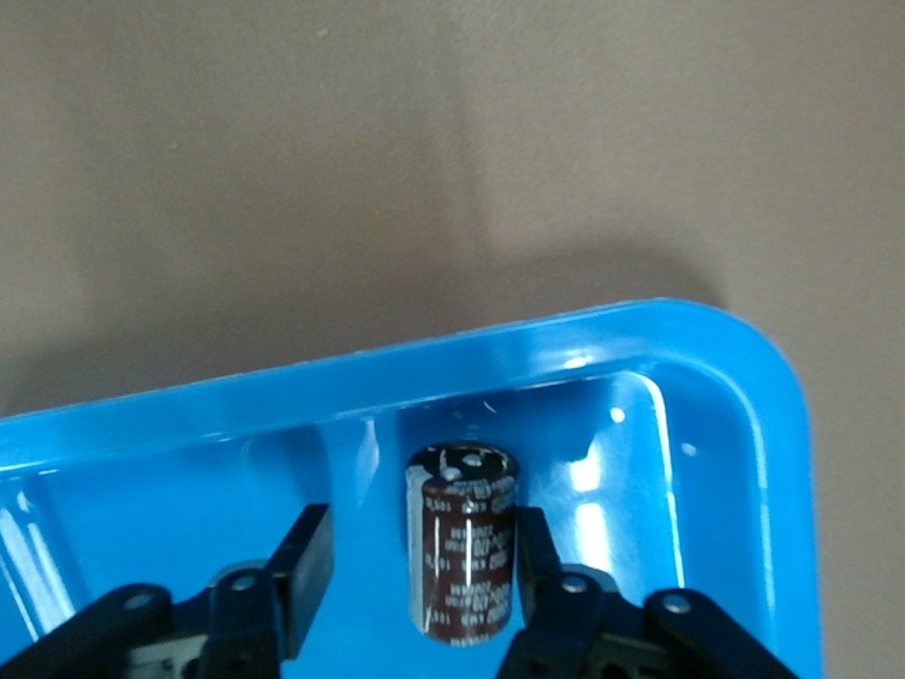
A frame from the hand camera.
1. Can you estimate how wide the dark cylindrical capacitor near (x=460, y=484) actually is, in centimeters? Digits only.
2.7
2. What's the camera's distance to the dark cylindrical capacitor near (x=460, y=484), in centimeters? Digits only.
13.5
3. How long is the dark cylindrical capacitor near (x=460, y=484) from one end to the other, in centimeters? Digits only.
5.2
